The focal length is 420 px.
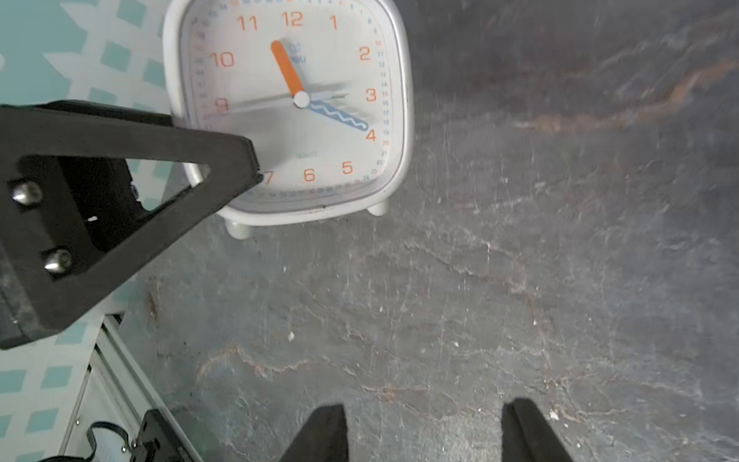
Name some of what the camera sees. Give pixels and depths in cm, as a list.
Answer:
- alarm (326, 52): 18.4 cm

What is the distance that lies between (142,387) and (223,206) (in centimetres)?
48.9

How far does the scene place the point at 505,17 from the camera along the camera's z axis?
0.951 ft

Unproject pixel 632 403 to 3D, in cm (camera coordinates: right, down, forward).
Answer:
(13.7, 8.3, 21.1)

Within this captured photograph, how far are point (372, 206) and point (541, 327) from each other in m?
0.131

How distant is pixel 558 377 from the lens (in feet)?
0.778

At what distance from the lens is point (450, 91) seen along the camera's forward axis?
315 millimetres

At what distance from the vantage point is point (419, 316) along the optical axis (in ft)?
1.009

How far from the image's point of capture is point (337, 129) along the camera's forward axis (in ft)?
0.627

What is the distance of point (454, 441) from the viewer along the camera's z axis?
277mm

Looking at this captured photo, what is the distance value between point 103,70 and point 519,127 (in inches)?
21.92

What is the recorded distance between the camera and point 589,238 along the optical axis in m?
0.234

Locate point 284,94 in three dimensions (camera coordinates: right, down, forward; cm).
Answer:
(-3.5, -5.5, 18.5)

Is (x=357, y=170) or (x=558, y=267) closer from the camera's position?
(x=357, y=170)

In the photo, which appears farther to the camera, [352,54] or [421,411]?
[421,411]

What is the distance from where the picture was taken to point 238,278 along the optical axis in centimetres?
46.8

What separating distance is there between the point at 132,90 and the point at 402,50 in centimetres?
55.3

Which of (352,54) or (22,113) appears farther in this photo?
(352,54)
